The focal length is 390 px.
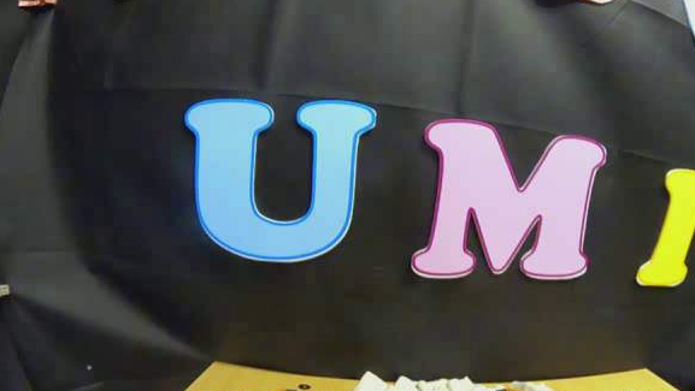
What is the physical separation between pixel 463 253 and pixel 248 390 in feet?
1.714

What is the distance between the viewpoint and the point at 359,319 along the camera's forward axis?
0.690 metres

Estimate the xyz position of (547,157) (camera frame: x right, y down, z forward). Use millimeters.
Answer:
(346, -83, 607)

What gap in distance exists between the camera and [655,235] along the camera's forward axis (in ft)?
1.979

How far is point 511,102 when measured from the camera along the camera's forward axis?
60.6 centimetres

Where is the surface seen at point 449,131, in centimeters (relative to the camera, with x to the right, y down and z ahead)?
(16.8, -12.3, 61.9)

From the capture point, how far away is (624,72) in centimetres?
56.6

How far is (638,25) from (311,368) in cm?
105.9

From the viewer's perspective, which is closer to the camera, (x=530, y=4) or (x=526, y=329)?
(x=530, y=4)

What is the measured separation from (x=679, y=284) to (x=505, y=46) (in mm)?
706

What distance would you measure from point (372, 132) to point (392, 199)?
0.131 metres

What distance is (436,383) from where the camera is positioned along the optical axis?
699 millimetres

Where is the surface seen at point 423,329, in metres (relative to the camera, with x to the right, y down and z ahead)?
(0.141, 0.289, 0.683)

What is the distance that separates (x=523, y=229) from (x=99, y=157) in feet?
2.725

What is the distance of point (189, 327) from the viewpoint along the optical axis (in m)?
0.718

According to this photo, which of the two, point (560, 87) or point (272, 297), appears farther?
point (272, 297)

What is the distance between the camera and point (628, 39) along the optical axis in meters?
0.551

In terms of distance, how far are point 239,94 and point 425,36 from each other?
33.8cm

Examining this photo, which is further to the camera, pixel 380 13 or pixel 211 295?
pixel 211 295

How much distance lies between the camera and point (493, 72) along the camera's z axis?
603 millimetres

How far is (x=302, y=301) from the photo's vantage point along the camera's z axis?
691 millimetres
